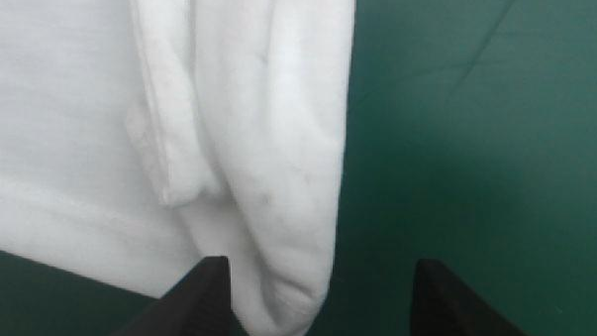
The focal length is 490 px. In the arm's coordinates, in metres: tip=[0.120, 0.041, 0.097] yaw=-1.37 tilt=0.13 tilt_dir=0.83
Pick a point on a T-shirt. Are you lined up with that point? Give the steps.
T-shirt: at (267, 198)
Going straight down, the gripper lands at: (321, 289)
Gap right in the image: about -0.013 m
Gap up in the image: about 0.025 m
Image right, in the arm's axes = (cos(yaw), sin(yaw)) = (cos(-1.37), sin(-1.37)) = (0.199, -0.980)
Image up, in the arm's axes = (-sin(yaw), cos(yaw)) = (0.980, 0.199)
Move = gap right * image right + gap up * image up = -0.013 * (0.199, -0.980) + 0.025 * (0.980, 0.199) = (0.022, 0.018) m
New position = tip + move = (0.120, 0.041) + (0.022, 0.018) = (0.142, 0.059) m
Length of the move = sqrt(0.022^2 + 0.018^2) = 0.028 m
Lined up (within 0.02 m)? 0.028 >= 0.02, so no
